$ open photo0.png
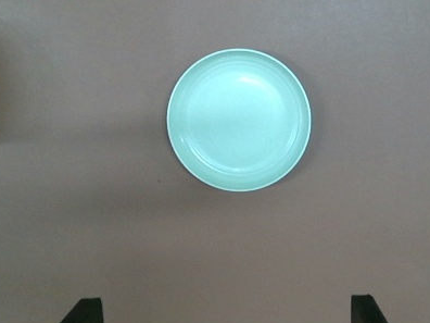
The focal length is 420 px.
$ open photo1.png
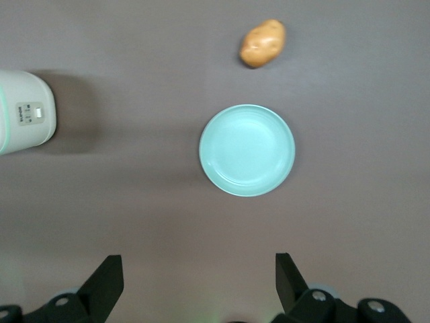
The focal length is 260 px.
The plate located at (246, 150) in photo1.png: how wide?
roughly 20.2 cm
